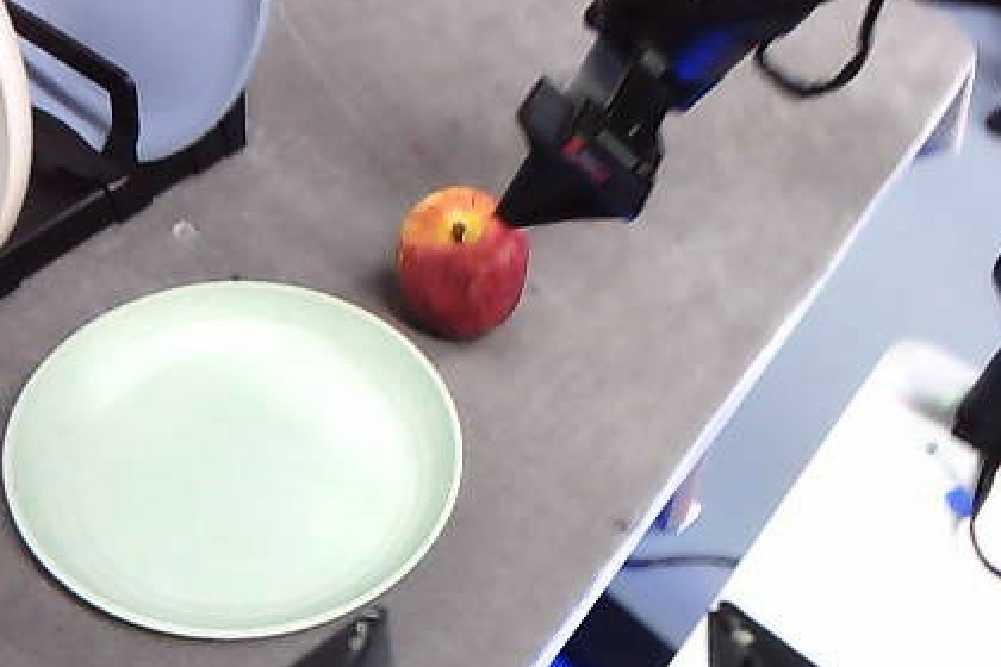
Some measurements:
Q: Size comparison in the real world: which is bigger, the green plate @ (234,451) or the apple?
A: green plate
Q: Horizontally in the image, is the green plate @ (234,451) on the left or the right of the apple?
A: left
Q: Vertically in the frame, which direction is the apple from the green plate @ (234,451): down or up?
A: up
